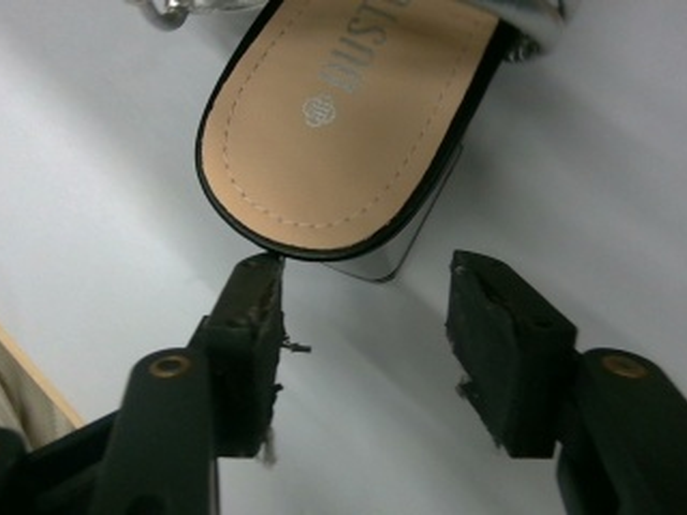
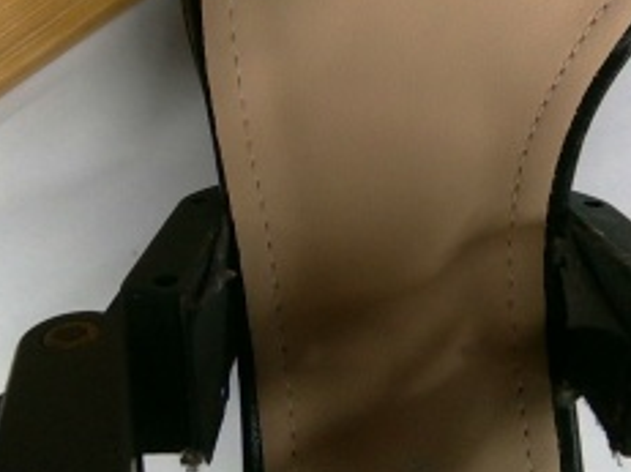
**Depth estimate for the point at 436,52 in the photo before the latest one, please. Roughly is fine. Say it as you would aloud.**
Twelve centimetres

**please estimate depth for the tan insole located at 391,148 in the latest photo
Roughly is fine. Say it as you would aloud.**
Eight centimetres

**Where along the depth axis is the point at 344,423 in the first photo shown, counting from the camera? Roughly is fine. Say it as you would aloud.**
Fourteen centimetres

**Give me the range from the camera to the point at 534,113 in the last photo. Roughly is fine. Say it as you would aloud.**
Eight centimetres

